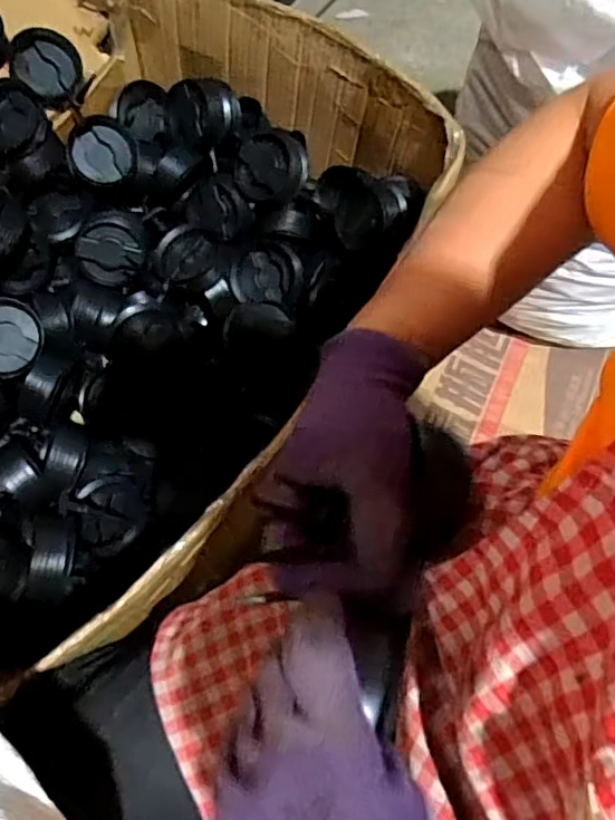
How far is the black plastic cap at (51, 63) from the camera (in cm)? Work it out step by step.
Edges: (47, 28), (48, 106)
Physical size ~ 8.3 cm
Size in the image = sqrt((48 - 47)**2 + (106 - 28)**2) = 78 px
Focal length ~ 640 px
Distance from the camera = focal length * physical size / size in the image = 640 * 8.3 / 78 = 68.1 cm
